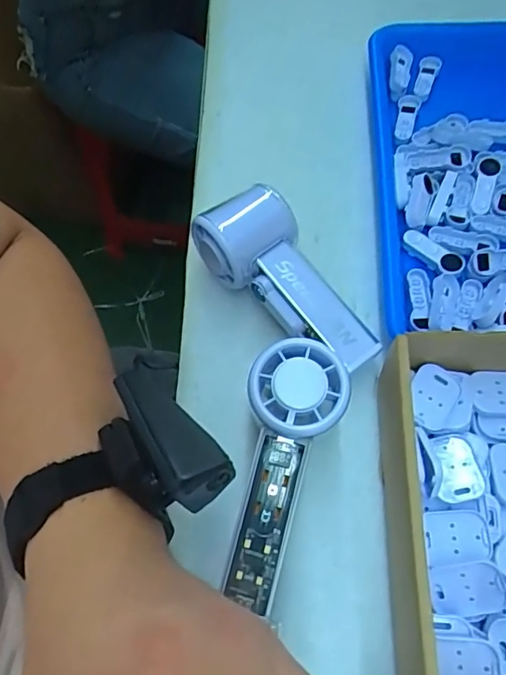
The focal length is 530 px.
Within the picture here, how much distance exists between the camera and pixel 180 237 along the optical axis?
3.838 ft

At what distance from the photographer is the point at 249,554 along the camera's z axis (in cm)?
28.3

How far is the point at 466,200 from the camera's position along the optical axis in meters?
0.406

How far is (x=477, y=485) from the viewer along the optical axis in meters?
0.303

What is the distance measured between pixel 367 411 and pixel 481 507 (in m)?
0.086

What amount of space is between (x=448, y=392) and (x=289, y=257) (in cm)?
13.5

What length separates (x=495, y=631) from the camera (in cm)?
27.2

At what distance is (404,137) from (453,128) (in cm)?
3.9

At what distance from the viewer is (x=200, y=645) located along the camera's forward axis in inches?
6.23

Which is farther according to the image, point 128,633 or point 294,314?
point 294,314

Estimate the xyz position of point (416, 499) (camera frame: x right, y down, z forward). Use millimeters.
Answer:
(96, 95, 311)

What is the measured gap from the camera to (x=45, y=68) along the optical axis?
82.4 centimetres

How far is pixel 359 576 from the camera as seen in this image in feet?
1.018

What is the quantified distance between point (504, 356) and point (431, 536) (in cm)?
11.6

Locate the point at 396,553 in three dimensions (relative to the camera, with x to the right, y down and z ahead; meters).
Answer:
(0.085, 0.128, 0.312)

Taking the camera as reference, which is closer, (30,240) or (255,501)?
(255,501)

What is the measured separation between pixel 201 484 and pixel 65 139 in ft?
4.408

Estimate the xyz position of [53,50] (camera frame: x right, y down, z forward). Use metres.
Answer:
(-0.303, -0.437, 0.802)

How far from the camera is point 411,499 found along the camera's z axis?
0.314 metres

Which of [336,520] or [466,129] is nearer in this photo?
[336,520]

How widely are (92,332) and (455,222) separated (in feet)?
0.912

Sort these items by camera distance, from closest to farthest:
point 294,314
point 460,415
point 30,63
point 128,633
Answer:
point 128,633 → point 460,415 → point 294,314 → point 30,63

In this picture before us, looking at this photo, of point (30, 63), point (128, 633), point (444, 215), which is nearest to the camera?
point (128, 633)
